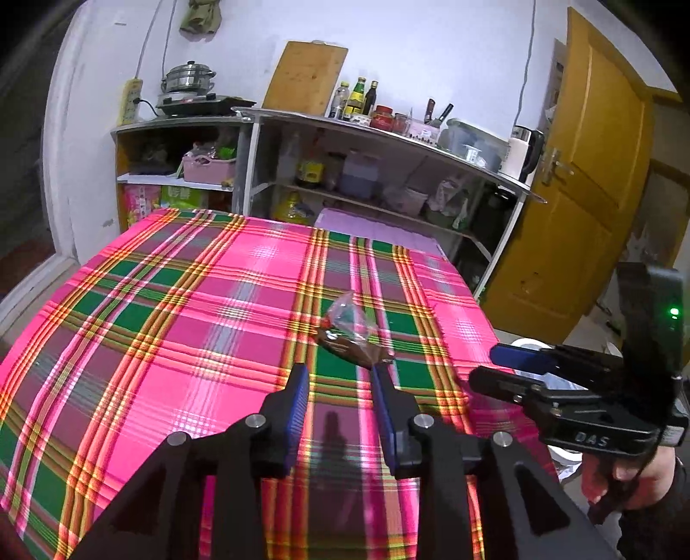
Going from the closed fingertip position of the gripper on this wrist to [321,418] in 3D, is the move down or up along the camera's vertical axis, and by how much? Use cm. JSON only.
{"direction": "down", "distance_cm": 5.3}

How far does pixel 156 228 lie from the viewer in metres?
0.35

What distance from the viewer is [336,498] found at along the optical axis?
0.449 feet

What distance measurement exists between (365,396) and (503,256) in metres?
1.15

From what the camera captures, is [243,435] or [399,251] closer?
[243,435]

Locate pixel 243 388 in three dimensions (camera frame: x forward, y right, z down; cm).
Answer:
(18.9, -7.7, 6.8)

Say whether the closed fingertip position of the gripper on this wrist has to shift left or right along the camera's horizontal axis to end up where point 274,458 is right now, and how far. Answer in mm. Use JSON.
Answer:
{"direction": "left", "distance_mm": 20}

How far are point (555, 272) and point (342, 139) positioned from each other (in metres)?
1.25

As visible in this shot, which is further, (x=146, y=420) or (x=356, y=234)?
(x=356, y=234)

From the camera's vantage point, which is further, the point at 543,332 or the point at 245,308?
the point at 543,332

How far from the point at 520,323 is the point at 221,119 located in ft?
5.52

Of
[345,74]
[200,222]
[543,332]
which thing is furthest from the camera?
[543,332]

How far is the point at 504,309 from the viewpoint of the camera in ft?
3.90

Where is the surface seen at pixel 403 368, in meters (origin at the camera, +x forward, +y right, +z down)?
(0.244, 0.059, 0.065)

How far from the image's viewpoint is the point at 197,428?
0.492 feet

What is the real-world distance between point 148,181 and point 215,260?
0.98m

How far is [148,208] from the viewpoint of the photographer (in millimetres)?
950

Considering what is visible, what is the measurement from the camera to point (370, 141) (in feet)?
3.50

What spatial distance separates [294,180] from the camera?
1.12 metres

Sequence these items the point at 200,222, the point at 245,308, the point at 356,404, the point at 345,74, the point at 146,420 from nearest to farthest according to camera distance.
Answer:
the point at 146,420 → the point at 356,404 → the point at 245,308 → the point at 200,222 → the point at 345,74

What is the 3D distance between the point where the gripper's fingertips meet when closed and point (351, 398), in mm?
88

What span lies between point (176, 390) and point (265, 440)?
0.472 feet

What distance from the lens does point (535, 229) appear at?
937 millimetres

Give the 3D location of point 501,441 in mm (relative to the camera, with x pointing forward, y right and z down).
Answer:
(61, 48, 43)

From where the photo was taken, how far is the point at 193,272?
0.29 meters

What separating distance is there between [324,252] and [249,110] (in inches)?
27.92

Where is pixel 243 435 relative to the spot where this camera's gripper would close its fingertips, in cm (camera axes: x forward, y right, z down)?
(-6.1, -3.0, 0.6)
